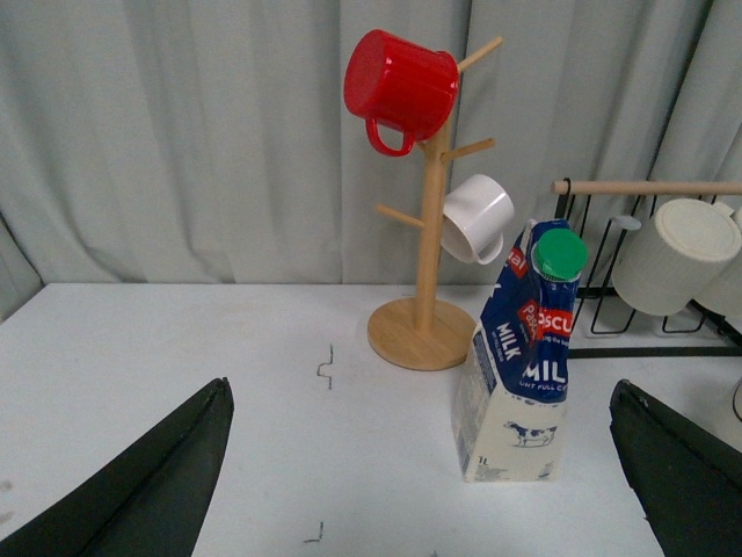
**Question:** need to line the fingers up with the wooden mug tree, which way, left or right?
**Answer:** Right.

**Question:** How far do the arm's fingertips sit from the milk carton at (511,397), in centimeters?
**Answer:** 21.7 centimetres.

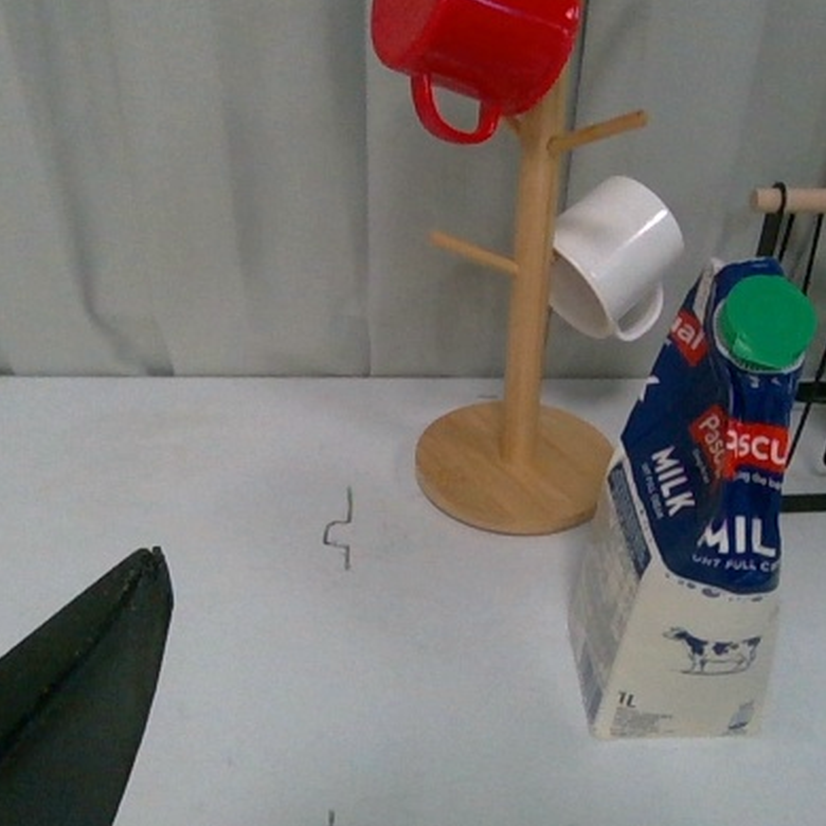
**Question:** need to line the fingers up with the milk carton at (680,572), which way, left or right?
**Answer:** Right.

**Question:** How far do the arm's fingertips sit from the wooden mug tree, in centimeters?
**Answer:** 41.0 centimetres.

